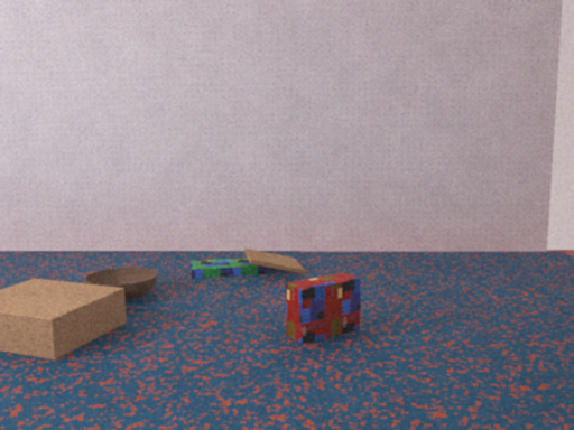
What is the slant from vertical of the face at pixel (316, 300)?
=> ~0 deg.
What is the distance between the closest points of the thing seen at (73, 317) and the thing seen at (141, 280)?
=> ~40 mm.
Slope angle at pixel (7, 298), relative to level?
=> ~0 deg.
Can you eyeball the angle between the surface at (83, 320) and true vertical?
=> ~0 deg.
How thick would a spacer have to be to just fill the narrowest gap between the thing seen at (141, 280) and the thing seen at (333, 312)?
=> ~215 mm.
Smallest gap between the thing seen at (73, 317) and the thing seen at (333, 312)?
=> ~187 mm.
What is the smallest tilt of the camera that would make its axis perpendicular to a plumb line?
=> ~9 deg.
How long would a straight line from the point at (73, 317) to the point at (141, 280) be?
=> ~218 mm.
